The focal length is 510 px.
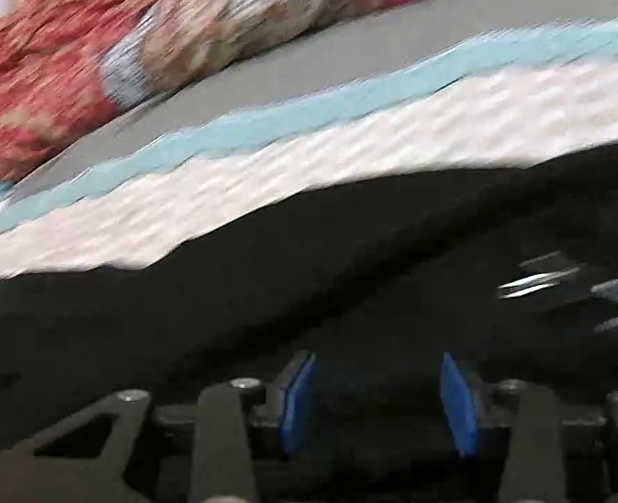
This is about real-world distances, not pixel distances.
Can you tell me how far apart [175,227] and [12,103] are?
0.724 meters

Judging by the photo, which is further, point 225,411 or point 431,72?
point 431,72

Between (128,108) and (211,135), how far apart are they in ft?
0.993

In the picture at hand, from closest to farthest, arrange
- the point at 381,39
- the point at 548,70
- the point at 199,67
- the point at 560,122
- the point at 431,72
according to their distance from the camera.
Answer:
the point at 560,122, the point at 548,70, the point at 431,72, the point at 381,39, the point at 199,67

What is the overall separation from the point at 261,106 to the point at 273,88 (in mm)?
49

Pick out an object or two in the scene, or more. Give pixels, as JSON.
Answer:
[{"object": "pants", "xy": [361, 253]}]

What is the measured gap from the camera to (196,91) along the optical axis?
2.469 feet

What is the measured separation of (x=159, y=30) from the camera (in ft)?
2.503

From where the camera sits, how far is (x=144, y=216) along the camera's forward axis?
0.494m

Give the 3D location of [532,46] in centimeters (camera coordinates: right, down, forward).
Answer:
(20.2, -19.1, 42.0)

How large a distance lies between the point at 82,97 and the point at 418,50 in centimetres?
58.8

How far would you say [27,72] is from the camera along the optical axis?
0.957m

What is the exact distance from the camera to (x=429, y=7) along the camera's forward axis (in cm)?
63.5

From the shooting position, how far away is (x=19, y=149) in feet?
2.818

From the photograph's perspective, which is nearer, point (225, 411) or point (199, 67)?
point (225, 411)

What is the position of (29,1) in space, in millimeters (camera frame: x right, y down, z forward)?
(-768, -650, 1116)

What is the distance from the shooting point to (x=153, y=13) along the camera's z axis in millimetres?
859

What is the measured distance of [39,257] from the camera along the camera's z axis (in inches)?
21.31
